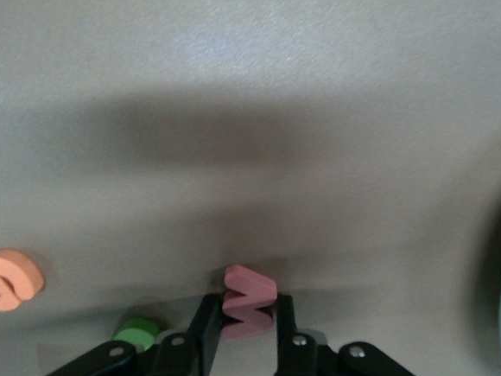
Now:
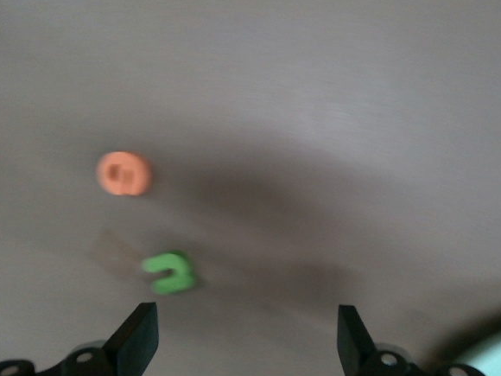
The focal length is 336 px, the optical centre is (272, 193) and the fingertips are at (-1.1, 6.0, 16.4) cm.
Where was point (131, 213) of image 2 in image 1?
[48, 315]
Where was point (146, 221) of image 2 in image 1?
[72, 313]
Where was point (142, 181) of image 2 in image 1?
[28, 277]
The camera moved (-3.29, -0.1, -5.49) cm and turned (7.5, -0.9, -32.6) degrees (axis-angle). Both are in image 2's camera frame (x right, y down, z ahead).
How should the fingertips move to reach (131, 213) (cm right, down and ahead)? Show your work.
In image 1: (48, 315)
Lens distortion: small
Without the rotation = (48, 315) rotated by (-7.5, 0.9, 32.6) degrees = (6, 218)
Disparity in x = 6 - 131 = -125 px
Pixels from centre = 6 - 272 = -266 px
Depth = (focal length * move right - pixels from centre * move ahead) / disparity = (336 * (-3.29) - (-266) * (-5.49)) / (-125) = (-1105.44 - 1460.34) / (-125) = -2565.78 / (-125) = 20.5 cm
Right of the camera = (x - centre x) * depth / focal length = (131 - 272) * 20.5 / 336 = -8.6 cm
Down from the camera = (y - centre y) * depth / focal length = (213 - 193) * 20.5 / 336 = 1.2 cm
Offset = (right, down, depth) - fingertips = (-8.6, 1.2, 20.5) - (-1.1, 6.0, 16.4) = (-7.5, -4.8, 4.1) cm
Would the fingertips close on that exact spot? no
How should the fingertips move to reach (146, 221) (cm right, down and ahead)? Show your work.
In image 1: (72, 313)
Lens distortion: small
Without the rotation = (72, 313) rotated by (-7.5, 0.9, 32.6) degrees = (27, 230)
Disparity in x = 27 - 146 = -119 px
Pixels from centre = 27 - 272 = -245 px
Depth = (focal length * move right - pixels from centre * move ahead) / disparity = (336 * (-3.29) - (-245) * (-5.49)) / (-119) = (-1105.44 - 1345.05) / (-119) = -2450.49 / (-119) = 20.6 cm
Right of the camera = (x - centre x) * depth / focal length = (146 - 272) * 20.6 / 336 = -7.7 cm
Down from the camera = (y - centre y) * depth / focal length = (221 - 193) * 20.6 / 336 = 1.7 cm
Offset = (right, down, depth) - fingertips = (-7.7, 1.7, 20.6) - (-1.1, 6.0, 16.4) = (-6.6, -4.3, 4.2) cm
Would the fingertips close on that exact spot? no
